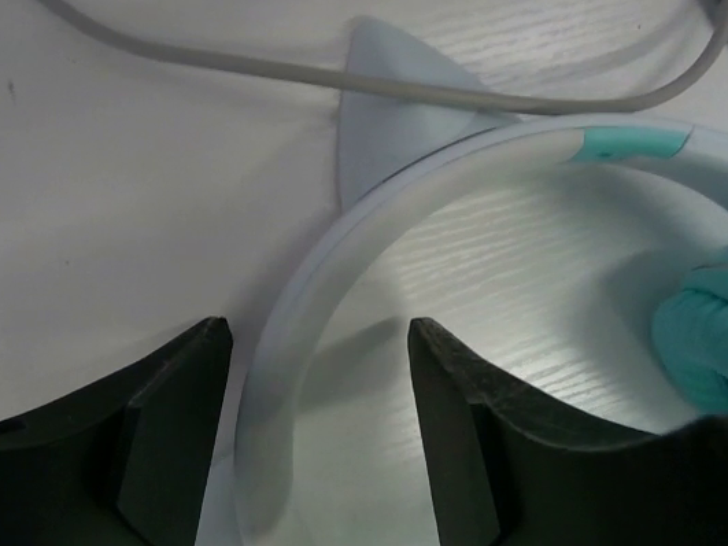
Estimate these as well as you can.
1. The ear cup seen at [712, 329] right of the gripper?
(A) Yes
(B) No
(A)
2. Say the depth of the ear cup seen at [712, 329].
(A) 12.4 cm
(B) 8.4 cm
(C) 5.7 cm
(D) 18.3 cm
(A)
